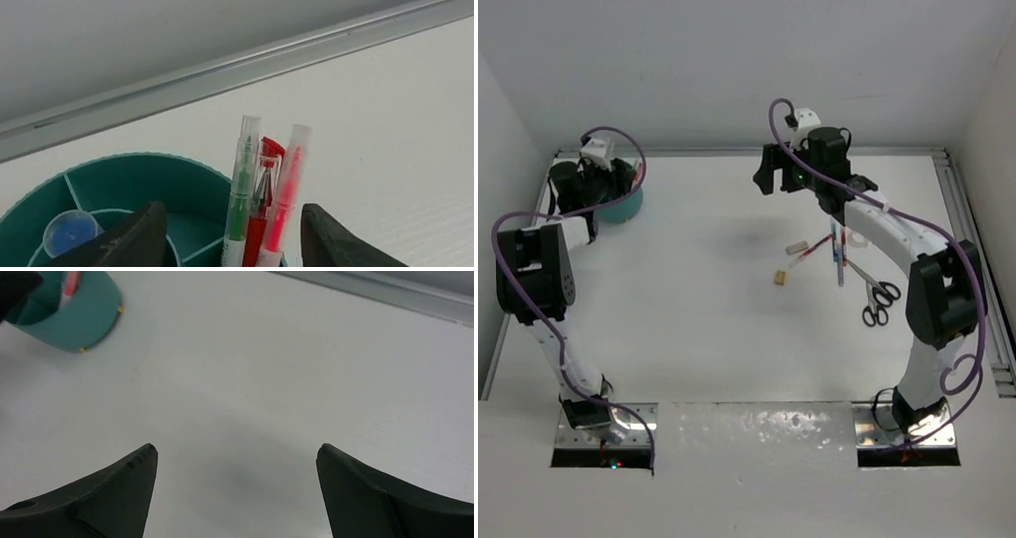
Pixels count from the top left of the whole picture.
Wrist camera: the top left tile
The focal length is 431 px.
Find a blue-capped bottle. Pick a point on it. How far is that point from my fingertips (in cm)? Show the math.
Where the fingertips would meet: pixel (231, 213), depth ≈ 14.9 cm
Blue-capped bottle: pixel (71, 232), depth ≈ 13.3 cm
Forward = object depth - fingertip depth = 13.3 - 14.9 = -1.6 cm
Right of the fingertips ≈ -4.9 cm
Down from the fingertips ≈ 0.4 cm
Total distance = √(forward² + right² + down²) = √((-1.6)² + (-4.9)² + 0.4²) = 5.2 cm
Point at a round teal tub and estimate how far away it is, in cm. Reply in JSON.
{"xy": [114, 185], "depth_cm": 23.0}
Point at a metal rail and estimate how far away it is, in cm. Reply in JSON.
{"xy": [256, 66], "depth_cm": 39.7}
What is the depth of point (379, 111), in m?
0.347
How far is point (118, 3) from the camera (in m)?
0.346
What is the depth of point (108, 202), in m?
0.235
